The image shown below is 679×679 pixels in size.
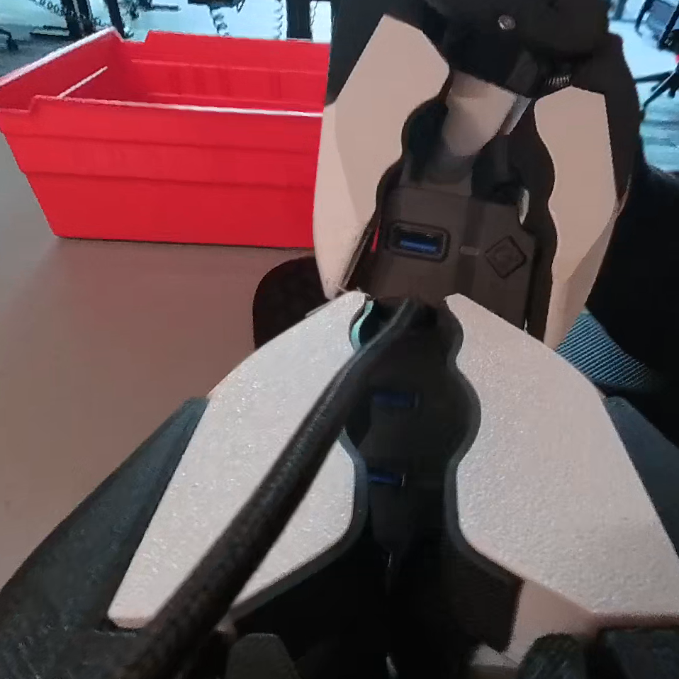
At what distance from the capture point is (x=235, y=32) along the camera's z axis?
3.293 metres

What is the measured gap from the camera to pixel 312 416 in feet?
0.300

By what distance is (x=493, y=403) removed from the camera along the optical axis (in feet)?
0.298

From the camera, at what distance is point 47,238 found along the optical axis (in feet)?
1.481

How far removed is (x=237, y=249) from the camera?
1.437 ft

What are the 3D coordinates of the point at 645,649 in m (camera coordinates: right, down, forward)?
(0.032, 0.033, 0.056)

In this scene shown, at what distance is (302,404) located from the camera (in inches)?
3.75

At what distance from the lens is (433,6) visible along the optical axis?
18.2cm

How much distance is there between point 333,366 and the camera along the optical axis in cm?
10.3

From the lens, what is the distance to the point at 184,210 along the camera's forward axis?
423mm
